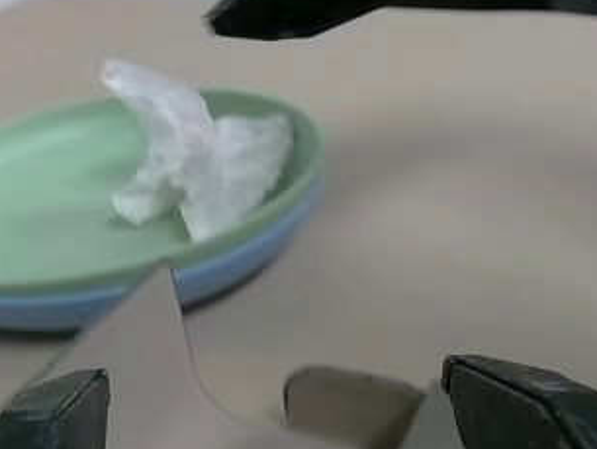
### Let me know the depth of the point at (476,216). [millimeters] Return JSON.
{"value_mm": 328}

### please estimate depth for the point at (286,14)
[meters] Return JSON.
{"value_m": 0.22}

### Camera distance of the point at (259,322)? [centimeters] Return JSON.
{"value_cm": 27}

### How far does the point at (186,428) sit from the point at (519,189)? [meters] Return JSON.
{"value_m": 0.20}

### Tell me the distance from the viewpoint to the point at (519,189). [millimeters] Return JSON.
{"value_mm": 348}

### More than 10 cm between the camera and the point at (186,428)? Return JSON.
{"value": true}

